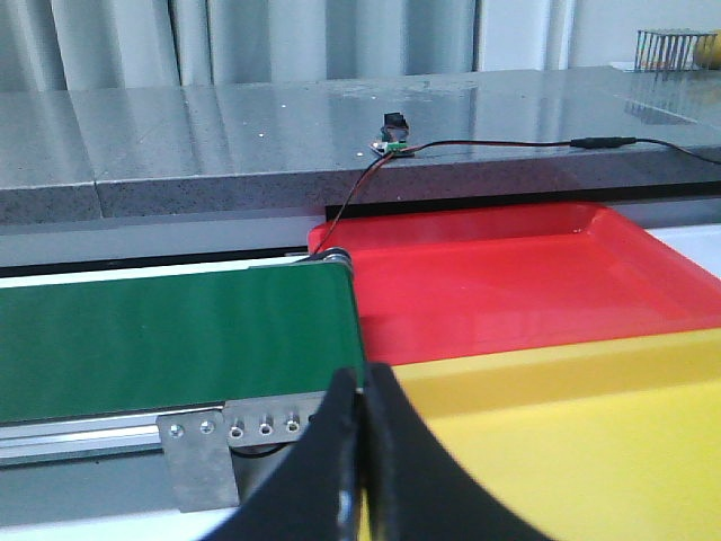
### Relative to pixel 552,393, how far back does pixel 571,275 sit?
About 6.5 inches.

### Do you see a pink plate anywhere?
no

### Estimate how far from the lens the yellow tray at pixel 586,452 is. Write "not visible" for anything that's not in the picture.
Somewhere near 13.2 inches.

